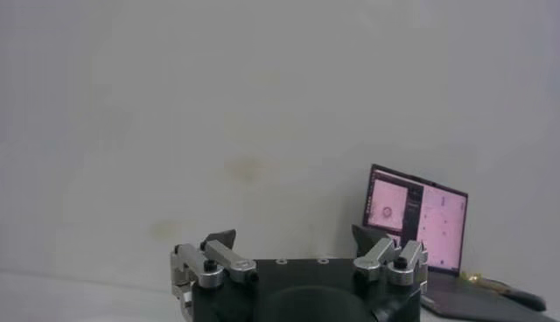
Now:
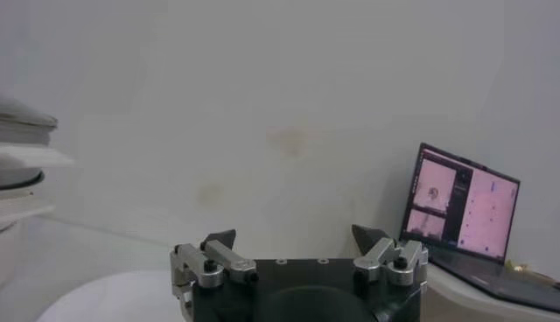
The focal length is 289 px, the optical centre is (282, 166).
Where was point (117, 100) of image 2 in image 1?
[61, 136]
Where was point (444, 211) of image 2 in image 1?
[398, 228]
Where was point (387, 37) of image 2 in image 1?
[334, 64]
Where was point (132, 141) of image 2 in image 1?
[78, 178]
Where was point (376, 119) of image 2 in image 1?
[329, 142]
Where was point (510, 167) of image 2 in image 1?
[460, 181]
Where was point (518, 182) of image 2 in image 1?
[466, 195]
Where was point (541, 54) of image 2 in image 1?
[476, 76]
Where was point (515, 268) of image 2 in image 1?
[470, 278]
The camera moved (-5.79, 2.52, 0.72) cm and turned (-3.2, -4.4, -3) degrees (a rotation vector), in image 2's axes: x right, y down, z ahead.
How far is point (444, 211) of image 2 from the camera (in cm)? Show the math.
In image 1: (398, 228)
Lens distortion: small
With the camera's turn undone = (398, 228) rotated by (3.2, 4.4, 3) degrees = (420, 220)
Shift in x = 420 - 444 = -24 px
Pixels from centre = 420 - 282 = 138 px
Depth = (focal length * move right - pixels from centre * move ahead) / shift = (289 * (-5.79) - 138 * 0.72) / (-24) = (-1673.31 - 99.36) / (-24) = -1772.67 / (-24) = 73.9 cm
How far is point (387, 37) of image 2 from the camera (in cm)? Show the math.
In image 1: (334, 64)
Lens distortion: small
With the camera's turn undone = (334, 64) rotated by (3.2, 4.4, 3) degrees = (365, 47)
Shift in x = 365 - 387 = -22 px
Pixels from centre = 365 - 282 = 83 px
Depth = (focal length * move right - pixels from centre * move ahead) / shift = (289 * (-5.79) - 83 * 0.72) / (-22) = (-1673.31 - 59.76) / (-22) = -1733.07 / (-22) = 78.8 cm
